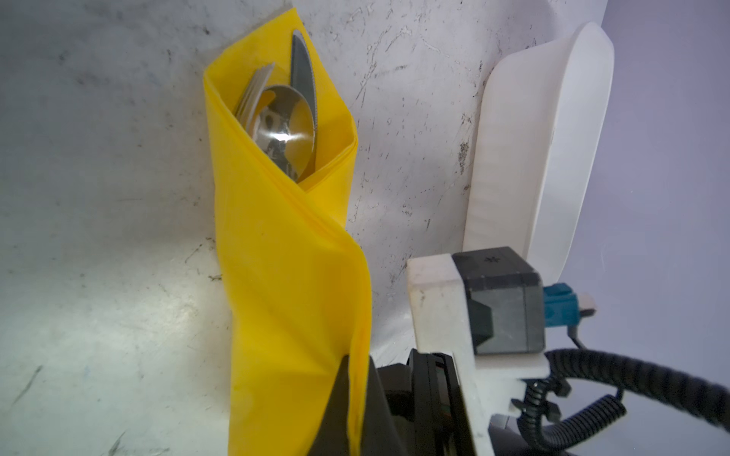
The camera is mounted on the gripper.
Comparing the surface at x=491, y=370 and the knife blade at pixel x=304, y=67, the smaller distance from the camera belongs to the surface at x=491, y=370.
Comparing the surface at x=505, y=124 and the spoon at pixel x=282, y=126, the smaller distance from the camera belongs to the spoon at pixel x=282, y=126.
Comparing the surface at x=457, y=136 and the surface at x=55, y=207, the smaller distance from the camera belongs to the surface at x=55, y=207.
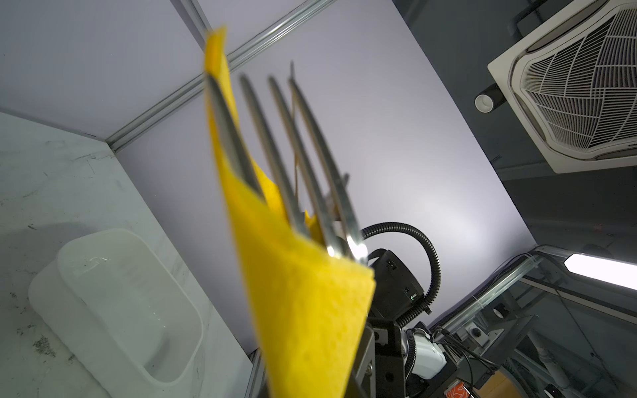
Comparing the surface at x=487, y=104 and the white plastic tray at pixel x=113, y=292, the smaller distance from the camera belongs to the white plastic tray at pixel x=113, y=292.
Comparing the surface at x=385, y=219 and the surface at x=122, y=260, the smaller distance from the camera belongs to the surface at x=122, y=260.
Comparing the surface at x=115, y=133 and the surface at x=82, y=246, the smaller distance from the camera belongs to the surface at x=82, y=246.
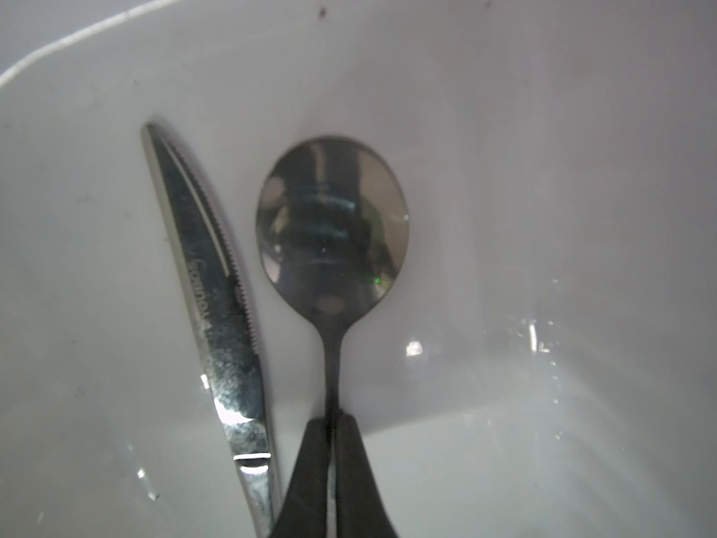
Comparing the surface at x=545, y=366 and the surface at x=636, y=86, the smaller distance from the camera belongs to the surface at x=636, y=86.
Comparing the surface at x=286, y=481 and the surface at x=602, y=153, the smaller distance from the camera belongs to the surface at x=602, y=153.
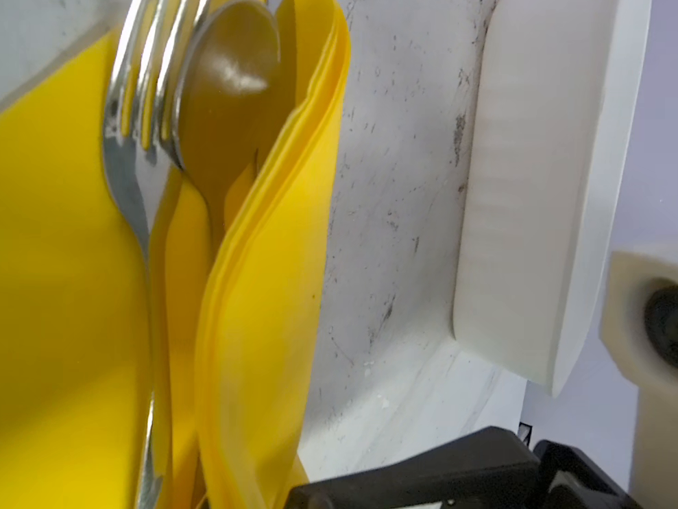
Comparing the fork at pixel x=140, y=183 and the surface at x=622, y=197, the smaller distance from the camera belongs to the fork at pixel x=140, y=183.
